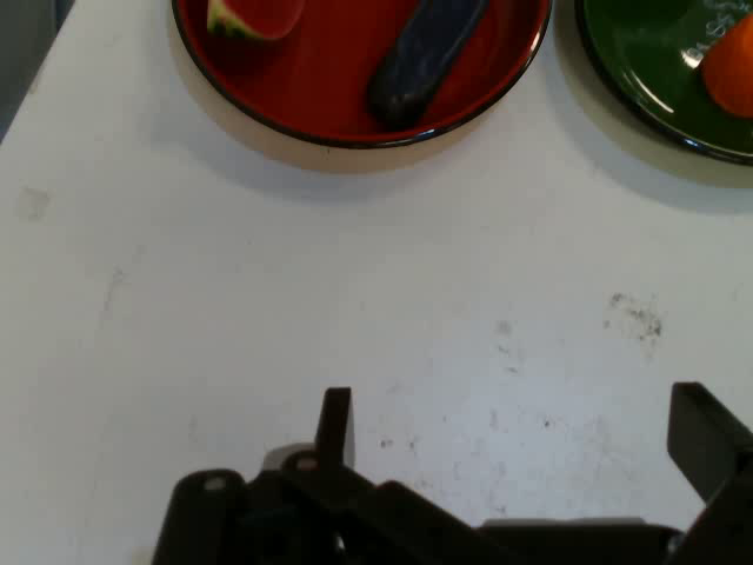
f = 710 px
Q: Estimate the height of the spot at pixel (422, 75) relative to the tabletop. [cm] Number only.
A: 4.4
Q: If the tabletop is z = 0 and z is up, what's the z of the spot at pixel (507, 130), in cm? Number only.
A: 0.0
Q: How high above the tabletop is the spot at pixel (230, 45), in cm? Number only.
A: 1.6
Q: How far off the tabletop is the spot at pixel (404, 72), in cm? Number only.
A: 4.4
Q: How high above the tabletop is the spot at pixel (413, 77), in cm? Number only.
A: 4.3
